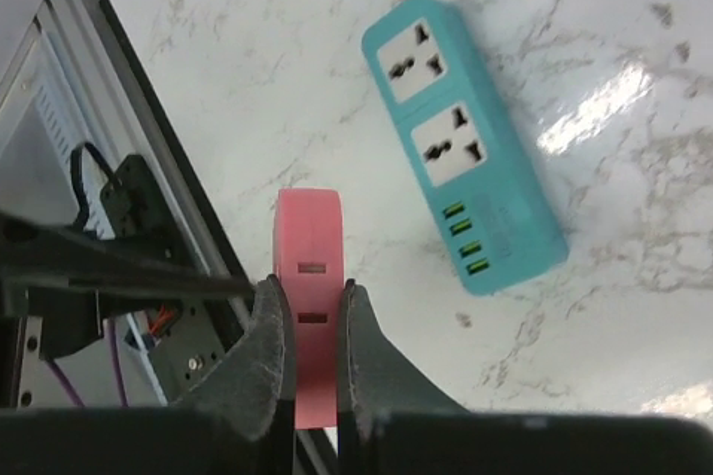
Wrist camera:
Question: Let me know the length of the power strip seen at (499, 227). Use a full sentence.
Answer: The physical length of the power strip seen at (499, 227) comes to roughly 15.7 cm.

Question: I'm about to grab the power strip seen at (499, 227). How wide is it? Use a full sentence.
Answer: To fit around the power strip seen at (499, 227), the fingers should spread 5.4 cm.

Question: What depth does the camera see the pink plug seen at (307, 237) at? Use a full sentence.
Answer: Looking through the camera, the pink plug seen at (307, 237) is about 15.3 cm away.

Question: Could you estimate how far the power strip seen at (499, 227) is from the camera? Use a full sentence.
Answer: The range from the camera to the power strip seen at (499, 227) is 28.6 cm.

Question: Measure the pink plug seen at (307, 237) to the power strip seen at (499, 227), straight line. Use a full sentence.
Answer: Measured in 3D, the distance from the pink plug seen at (307, 237) to the power strip seen at (499, 227) is 16.1 cm.

